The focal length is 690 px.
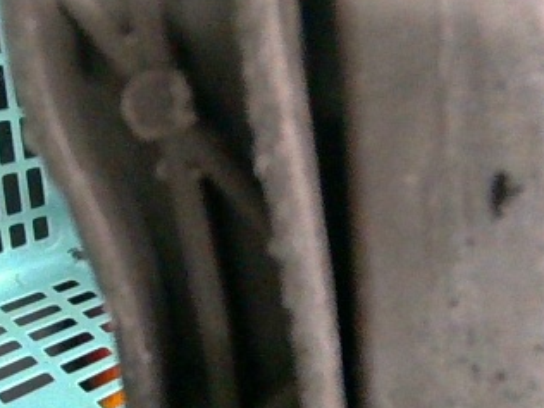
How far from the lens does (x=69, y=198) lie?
7.6 centimetres

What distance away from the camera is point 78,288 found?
341 mm

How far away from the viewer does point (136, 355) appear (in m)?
0.078

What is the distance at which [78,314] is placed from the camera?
322 millimetres

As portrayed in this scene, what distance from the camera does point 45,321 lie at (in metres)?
0.317

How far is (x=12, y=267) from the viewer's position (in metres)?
0.337

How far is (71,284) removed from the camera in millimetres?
349
